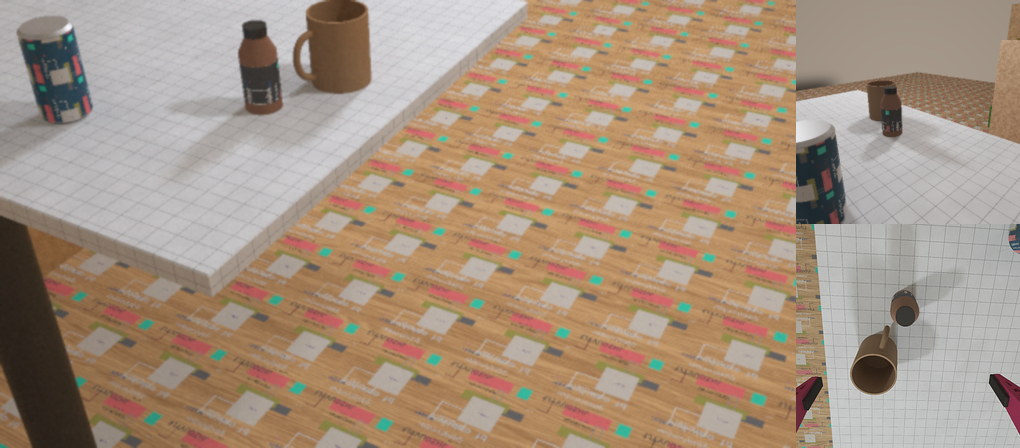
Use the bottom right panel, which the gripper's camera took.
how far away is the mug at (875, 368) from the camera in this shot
Approximately 48 cm
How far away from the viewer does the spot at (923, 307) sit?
Approximately 45 cm
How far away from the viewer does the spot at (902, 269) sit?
Approximately 42 cm
